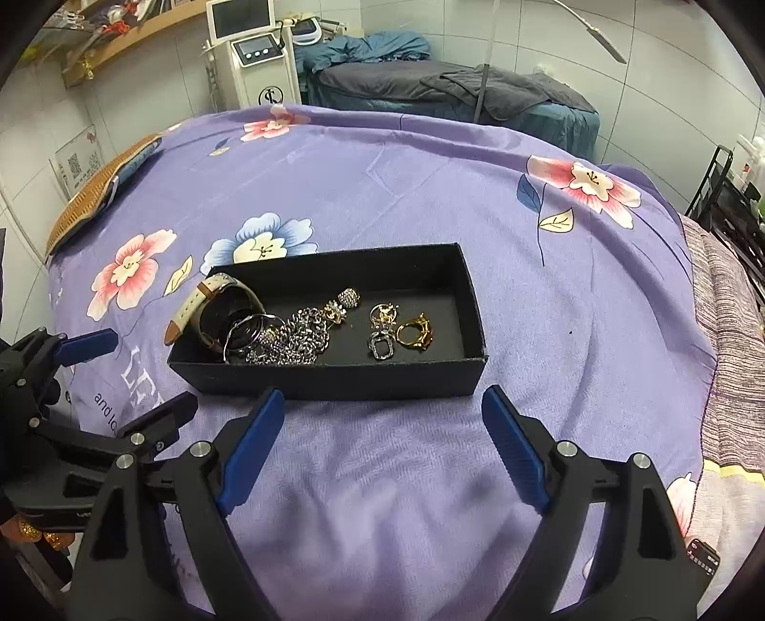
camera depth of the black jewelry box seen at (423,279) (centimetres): 21.9
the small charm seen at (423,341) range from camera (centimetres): 19.2
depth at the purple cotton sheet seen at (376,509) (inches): 5.1
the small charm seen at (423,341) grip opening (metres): 0.023
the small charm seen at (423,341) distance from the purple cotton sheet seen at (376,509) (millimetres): 110
